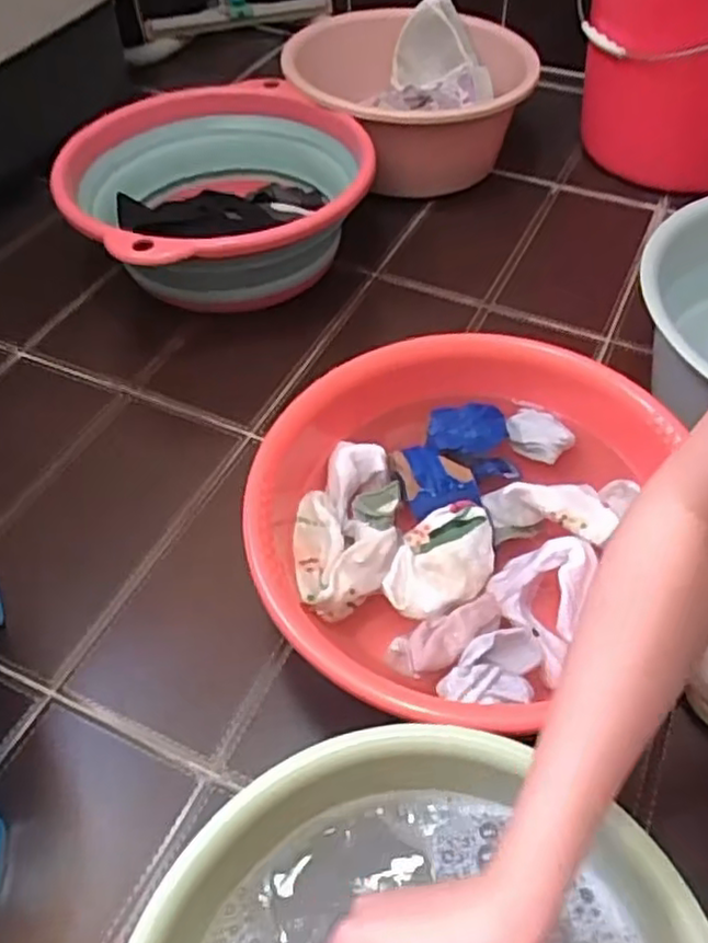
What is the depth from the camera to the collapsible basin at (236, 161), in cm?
88.6
